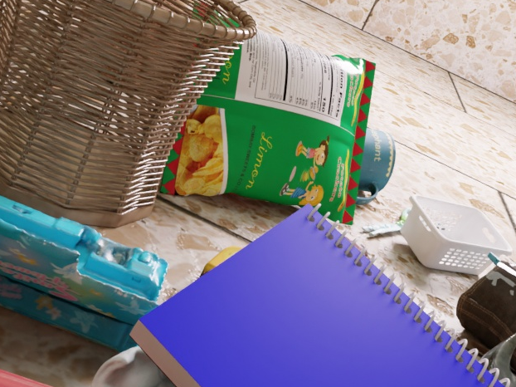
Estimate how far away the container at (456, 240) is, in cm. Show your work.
Edge pixels: (401, 227), (512, 252)
True size ≈ 13.5 cm
Size in the image = √((512 - 401)² + (252 - 227)²) = 114 px
Focal length ≈ 760 px
Depth = focal length · true size / size in the image = 760 · 13.5 / 114 = 90.0 cm
